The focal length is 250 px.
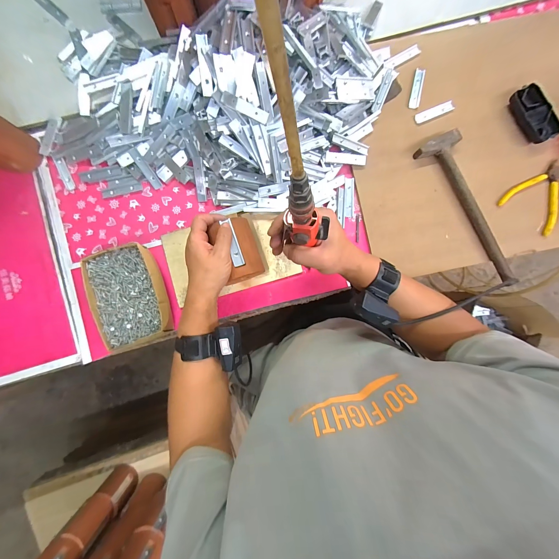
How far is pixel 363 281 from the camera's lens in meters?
0.372

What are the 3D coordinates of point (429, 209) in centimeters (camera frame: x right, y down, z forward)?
(29.4, -13.7, 49.6)

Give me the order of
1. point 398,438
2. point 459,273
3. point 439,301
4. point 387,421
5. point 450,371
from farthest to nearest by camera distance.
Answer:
point 459,273, point 439,301, point 450,371, point 387,421, point 398,438

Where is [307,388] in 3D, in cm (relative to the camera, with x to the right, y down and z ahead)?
(3.5, 13.8, 31.9)

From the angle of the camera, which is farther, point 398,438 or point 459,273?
point 459,273

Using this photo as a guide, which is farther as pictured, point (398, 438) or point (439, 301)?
point (439, 301)

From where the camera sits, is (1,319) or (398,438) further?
(1,319)

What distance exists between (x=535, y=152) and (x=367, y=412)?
59.1 cm

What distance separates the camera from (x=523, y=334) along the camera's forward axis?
895mm

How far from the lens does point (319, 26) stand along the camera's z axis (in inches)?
16.48

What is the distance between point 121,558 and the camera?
50.0 cm

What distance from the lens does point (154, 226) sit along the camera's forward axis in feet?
1.616

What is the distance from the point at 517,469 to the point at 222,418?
1.079 feet

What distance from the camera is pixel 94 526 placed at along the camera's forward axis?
0.564 m

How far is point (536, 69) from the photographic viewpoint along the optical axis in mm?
486

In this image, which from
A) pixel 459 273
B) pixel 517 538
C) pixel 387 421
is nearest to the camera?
pixel 517 538

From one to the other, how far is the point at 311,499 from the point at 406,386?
0.146 meters

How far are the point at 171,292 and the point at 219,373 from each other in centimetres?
18.9

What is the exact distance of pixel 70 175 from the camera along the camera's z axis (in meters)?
0.487

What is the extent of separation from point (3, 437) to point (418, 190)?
167.7 cm

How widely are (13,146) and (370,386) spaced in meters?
0.688

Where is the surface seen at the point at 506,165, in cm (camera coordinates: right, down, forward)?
(44.2, -22.2, 49.1)

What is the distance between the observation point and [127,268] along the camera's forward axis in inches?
17.88
